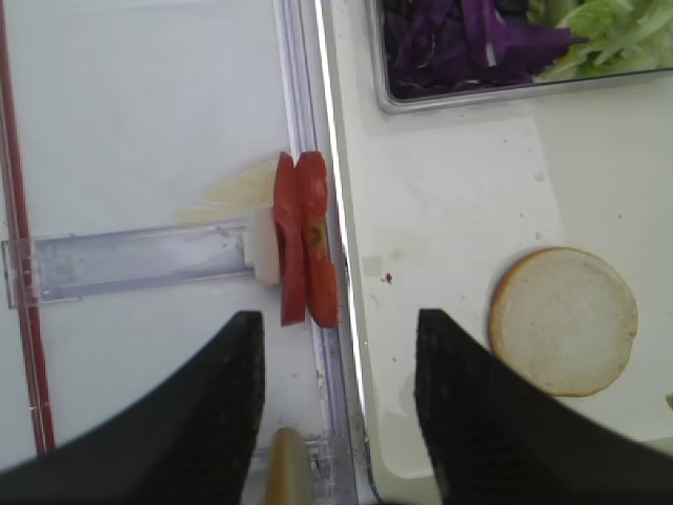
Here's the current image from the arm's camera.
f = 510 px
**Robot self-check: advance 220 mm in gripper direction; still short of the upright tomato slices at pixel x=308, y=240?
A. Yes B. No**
B. No

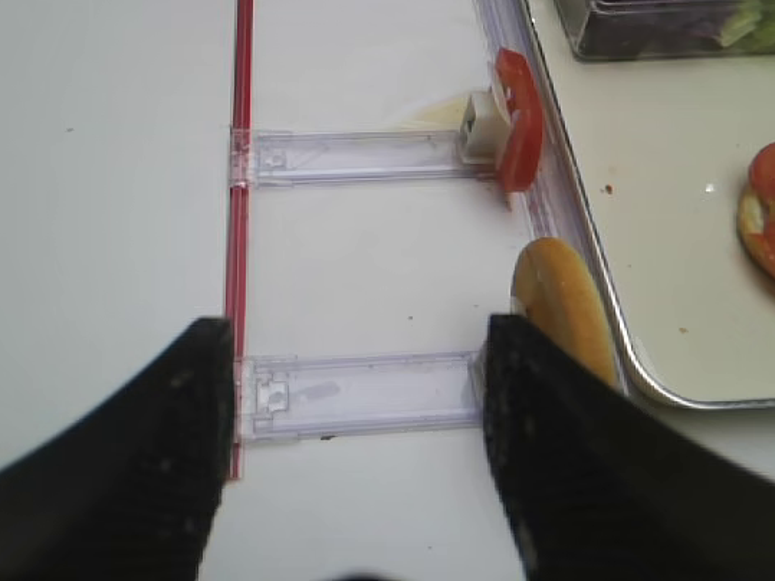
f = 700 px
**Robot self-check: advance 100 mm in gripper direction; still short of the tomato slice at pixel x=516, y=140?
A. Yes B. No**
A. Yes

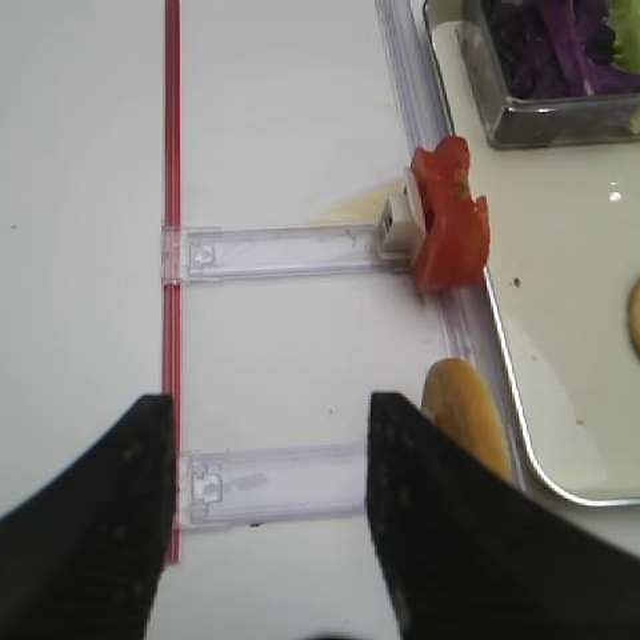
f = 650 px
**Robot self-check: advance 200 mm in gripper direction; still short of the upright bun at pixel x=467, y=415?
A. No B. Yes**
A. No

